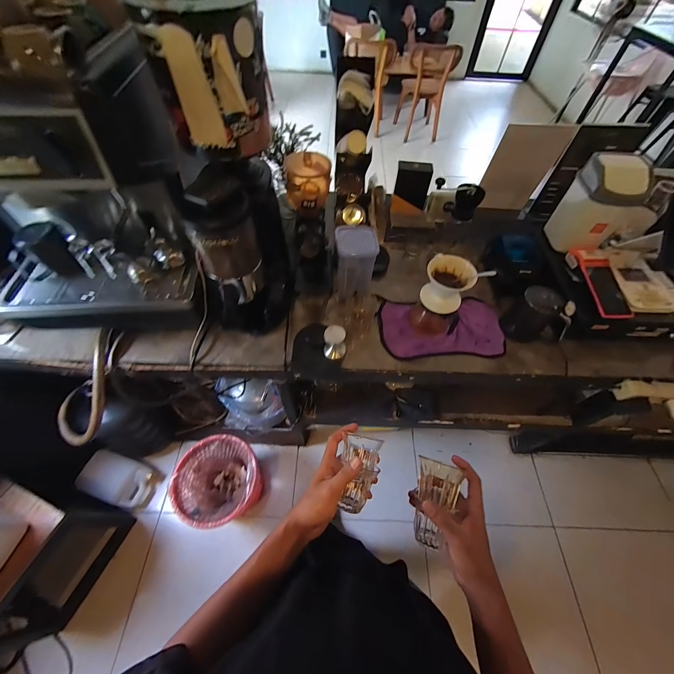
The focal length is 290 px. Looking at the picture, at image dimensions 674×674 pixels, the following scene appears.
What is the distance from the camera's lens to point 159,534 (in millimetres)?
1242

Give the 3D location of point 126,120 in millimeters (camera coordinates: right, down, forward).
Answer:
(-325, -334, 454)

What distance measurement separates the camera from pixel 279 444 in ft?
5.022

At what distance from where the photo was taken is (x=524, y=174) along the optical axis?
3.362ft

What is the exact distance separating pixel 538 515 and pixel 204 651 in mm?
1638

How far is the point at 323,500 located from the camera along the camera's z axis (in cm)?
40.7

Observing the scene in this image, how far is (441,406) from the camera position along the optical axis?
1.165 meters

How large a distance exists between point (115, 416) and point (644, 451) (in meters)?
2.361

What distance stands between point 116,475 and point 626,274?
2011 mm

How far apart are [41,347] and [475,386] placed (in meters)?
1.375

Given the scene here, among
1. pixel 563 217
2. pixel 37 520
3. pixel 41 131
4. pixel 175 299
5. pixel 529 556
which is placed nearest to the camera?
pixel 41 131

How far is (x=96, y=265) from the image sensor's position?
2.119 ft

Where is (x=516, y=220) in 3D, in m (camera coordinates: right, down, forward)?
(0.710, -0.462, 1.161)

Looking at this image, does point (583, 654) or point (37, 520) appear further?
point (583, 654)

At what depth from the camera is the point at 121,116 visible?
0.441 meters

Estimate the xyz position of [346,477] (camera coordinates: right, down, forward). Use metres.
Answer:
(0.013, 0.197, 0.412)

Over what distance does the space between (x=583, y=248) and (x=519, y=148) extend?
419mm

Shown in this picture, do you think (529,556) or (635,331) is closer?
(635,331)

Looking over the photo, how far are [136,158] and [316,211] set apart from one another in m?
0.347

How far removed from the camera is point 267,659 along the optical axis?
0.812 ft

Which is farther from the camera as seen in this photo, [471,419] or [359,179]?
[471,419]

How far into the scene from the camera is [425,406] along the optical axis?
1.159 metres

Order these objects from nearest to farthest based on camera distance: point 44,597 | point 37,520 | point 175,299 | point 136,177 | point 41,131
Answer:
point 41,131
point 136,177
point 175,299
point 37,520
point 44,597
